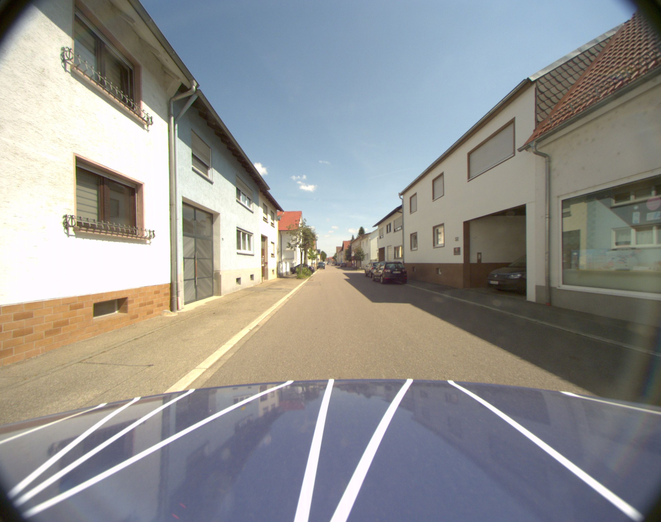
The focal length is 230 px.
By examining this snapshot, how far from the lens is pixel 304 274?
24450 mm

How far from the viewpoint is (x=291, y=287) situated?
1511 cm

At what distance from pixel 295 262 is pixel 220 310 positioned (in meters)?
26.2

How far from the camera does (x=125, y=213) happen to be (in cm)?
651

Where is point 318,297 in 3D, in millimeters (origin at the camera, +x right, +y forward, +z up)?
(-630, 10953, -1598)

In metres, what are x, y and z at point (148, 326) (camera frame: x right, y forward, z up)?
(-4.60, 5.81, -1.57)

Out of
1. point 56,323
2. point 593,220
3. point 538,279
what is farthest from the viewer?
point 538,279

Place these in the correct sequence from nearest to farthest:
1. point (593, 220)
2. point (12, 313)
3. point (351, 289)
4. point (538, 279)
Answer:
point (12, 313), point (593, 220), point (538, 279), point (351, 289)

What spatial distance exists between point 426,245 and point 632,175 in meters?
10.6

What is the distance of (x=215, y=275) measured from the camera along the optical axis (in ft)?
32.5

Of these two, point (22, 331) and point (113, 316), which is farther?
point (113, 316)

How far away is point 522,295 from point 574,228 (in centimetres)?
286

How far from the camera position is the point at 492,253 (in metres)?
11.7

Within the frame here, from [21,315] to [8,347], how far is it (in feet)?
1.46

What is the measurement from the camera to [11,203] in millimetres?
3362

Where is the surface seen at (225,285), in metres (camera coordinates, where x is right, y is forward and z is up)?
(-4.78, 10.45, -0.98)

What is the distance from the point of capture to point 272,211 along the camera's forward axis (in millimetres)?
20453

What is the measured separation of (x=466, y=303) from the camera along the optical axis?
29.4ft

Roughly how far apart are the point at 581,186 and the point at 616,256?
6.47ft

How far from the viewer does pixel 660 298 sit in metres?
4.88

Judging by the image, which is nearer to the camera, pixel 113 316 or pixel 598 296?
pixel 113 316

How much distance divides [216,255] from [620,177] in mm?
12631
